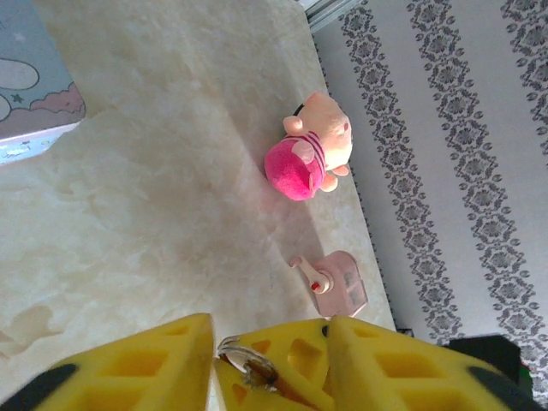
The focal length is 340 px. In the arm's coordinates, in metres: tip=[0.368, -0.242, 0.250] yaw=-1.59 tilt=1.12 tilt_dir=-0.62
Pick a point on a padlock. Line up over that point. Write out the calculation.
Padlock: pixel (253, 366)
Where the gripper would land: (18, 336)
Gap right in the image ≈ 0.011 m
Gap up in the image ≈ -0.011 m
Image right, in the arm's axes = (cos(yaw), sin(yaw)) = (cos(-1.59), sin(-1.59)) = (-0.019, -1.000)
Image up, in the arm's axes = (-sin(yaw), cos(yaw)) = (1.000, -0.019)
Move = gap right × image right + gap up × image up = 0.011 × (-0.019, -1.000) + (-0.011) × (1.000, -0.019) = (-0.011, -0.011) m
New position = tip + move = (0.368, -0.242) + (-0.011, -0.011) = (0.357, -0.253) m
Length of the move = √((-0.011)² + (-0.011)²) = 0.016 m
Lined up already (within 0.02 m)? 0.016 < 0.02, so yes
